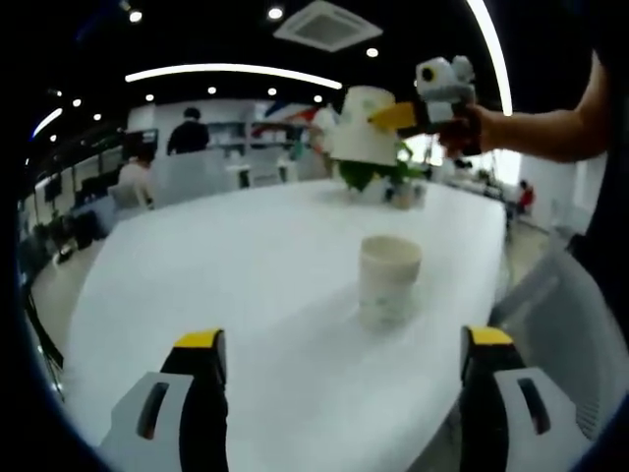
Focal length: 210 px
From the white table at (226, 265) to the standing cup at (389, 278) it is 32.0 centimetres.
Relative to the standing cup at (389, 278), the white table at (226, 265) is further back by 16.5 centimetres.
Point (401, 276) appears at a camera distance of 21.1 centimetres.
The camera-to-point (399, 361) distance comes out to 20.8 centimetres.
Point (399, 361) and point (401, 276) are 10.2 centimetres apart.
